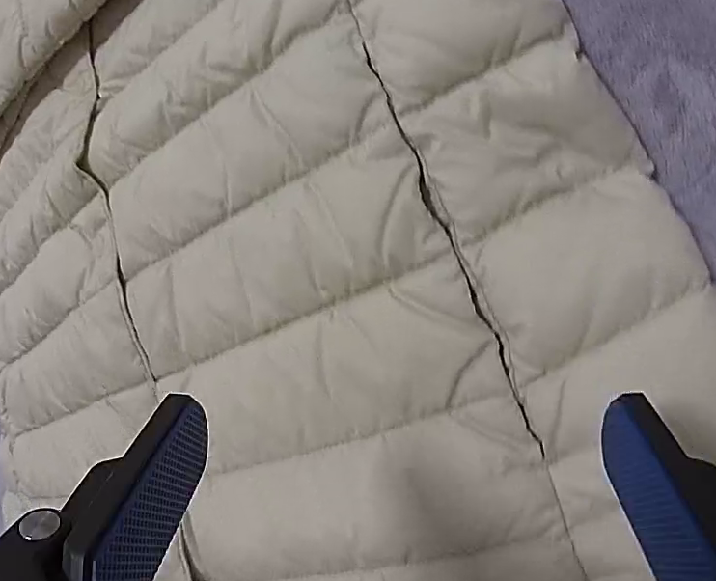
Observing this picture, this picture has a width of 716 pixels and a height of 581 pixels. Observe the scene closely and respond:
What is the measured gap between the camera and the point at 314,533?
0.575ft

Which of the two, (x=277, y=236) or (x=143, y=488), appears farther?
(x=277, y=236)

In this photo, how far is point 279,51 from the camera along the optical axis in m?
0.181

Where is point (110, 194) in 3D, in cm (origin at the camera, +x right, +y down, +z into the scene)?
(-10.7, -3.9, 23.6)

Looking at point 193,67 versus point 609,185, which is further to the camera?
point 193,67

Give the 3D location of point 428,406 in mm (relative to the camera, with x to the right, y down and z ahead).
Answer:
(19, 32, 161)

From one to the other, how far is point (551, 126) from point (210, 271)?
0.401 ft

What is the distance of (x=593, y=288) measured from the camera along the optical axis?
0.139 m

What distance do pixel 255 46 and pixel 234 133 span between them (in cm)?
3.0

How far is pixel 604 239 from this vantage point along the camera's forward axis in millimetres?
140

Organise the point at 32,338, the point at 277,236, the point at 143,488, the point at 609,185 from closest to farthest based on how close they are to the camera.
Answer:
the point at 143,488
the point at 609,185
the point at 277,236
the point at 32,338

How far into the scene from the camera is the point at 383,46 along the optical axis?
160 millimetres

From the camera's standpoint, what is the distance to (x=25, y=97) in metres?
0.277

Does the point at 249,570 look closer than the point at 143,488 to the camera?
No

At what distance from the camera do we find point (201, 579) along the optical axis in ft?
0.688

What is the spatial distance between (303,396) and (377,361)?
0.029 m

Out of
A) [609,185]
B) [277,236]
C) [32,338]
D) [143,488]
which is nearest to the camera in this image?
[143,488]

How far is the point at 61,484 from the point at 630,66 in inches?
12.22

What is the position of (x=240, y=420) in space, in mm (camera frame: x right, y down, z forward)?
(-40, 44, 196)

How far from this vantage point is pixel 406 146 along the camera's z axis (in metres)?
0.161

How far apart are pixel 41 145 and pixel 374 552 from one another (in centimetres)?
24.4

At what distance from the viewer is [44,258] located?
10.42 inches
